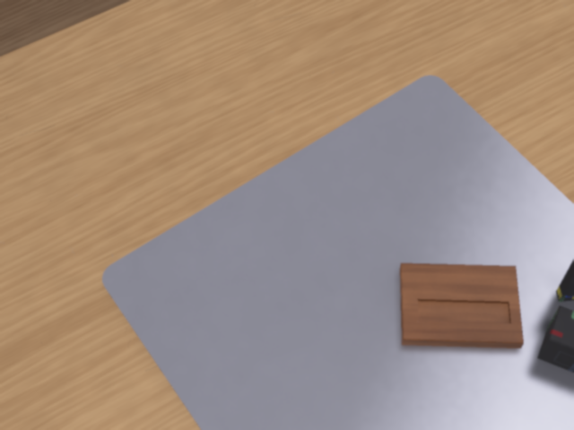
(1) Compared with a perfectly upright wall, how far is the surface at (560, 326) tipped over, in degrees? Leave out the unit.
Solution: 89
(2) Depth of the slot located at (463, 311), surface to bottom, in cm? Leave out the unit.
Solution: 0.3
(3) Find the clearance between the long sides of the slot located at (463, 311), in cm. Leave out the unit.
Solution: 1.4
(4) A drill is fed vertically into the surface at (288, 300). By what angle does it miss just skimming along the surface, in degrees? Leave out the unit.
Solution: 90
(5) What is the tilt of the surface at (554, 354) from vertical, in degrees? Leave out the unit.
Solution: 0
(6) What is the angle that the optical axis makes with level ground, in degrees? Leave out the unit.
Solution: 59
